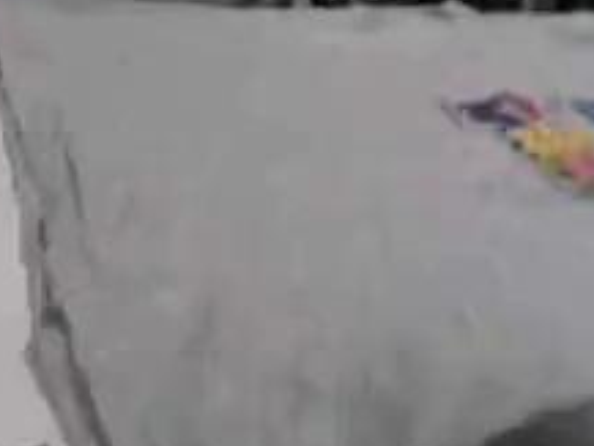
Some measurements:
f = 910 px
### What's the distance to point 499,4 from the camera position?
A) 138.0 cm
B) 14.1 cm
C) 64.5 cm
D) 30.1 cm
A

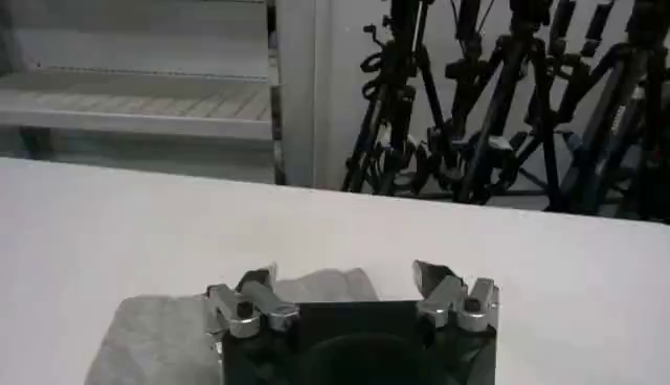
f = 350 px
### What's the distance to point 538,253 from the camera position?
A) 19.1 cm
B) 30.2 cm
B

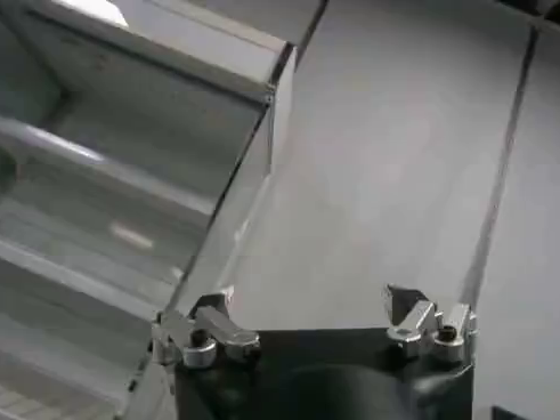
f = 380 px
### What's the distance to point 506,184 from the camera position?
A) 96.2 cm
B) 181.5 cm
B

